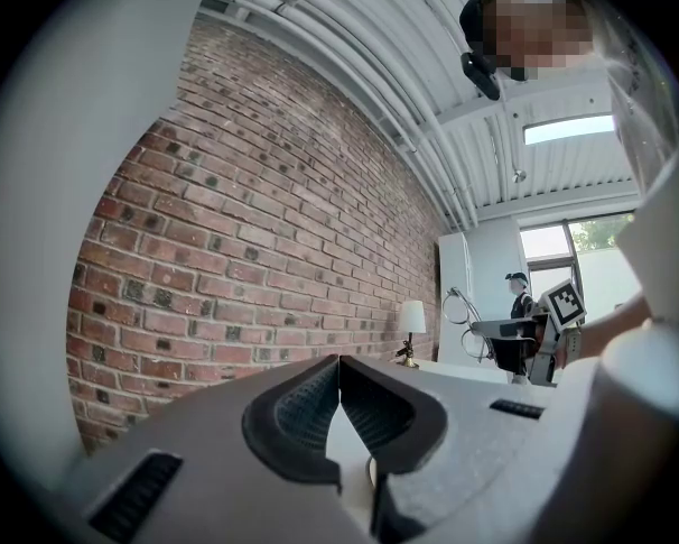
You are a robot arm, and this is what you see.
Could you estimate how far the point at (x=333, y=220) is from the camera?
1: 70.9 centimeters 2: 38.9 centimeters

1

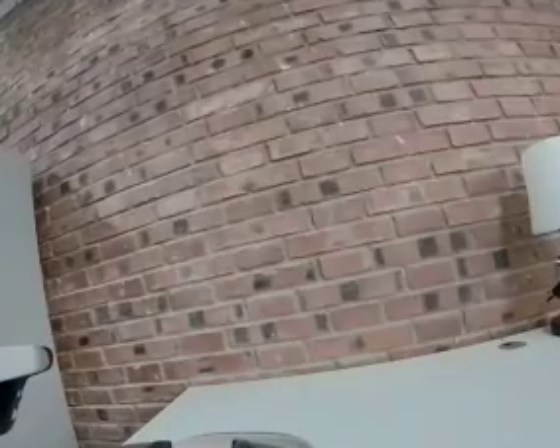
Could you estimate how far the point at (x=419, y=81) is from the camera?
1: 151.4 centimeters 2: 74.0 centimeters 3: 36.1 centimeters

2

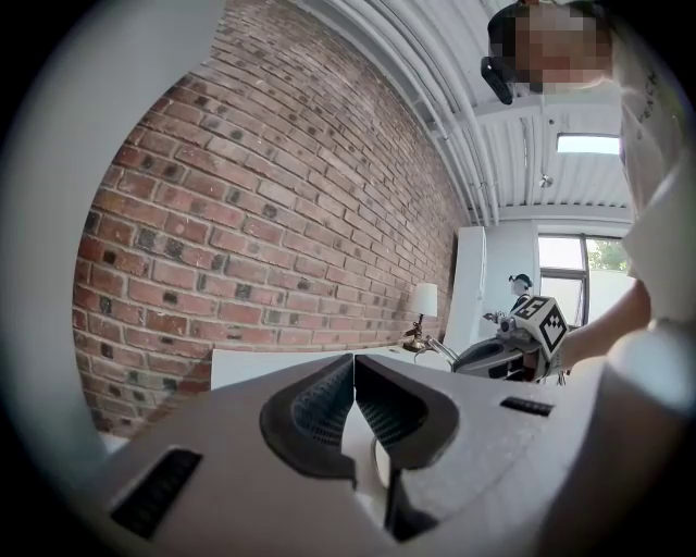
Could you estimate how far the point at (x=442, y=169) is from the camera?
1: 133.7 centimeters 2: 27.7 centimeters 3: 60.9 centimeters

1

